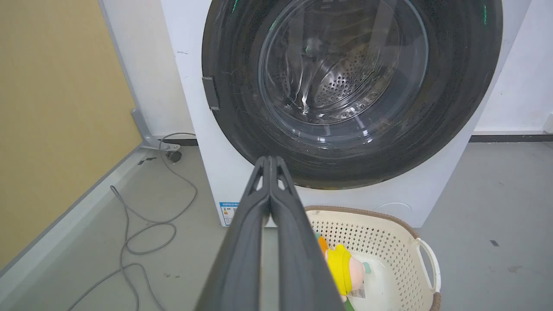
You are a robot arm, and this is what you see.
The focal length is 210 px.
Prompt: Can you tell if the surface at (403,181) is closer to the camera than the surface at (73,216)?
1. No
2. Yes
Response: 2

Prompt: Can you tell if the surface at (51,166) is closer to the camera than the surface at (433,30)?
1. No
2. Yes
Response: 1

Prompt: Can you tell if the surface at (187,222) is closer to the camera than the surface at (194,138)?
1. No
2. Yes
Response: 2

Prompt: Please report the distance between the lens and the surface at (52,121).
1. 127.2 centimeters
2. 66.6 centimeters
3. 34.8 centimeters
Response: 2

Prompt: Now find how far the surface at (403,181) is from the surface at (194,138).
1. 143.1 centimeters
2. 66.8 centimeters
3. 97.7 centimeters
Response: 3

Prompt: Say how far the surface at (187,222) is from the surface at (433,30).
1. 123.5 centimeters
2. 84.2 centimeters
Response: 2

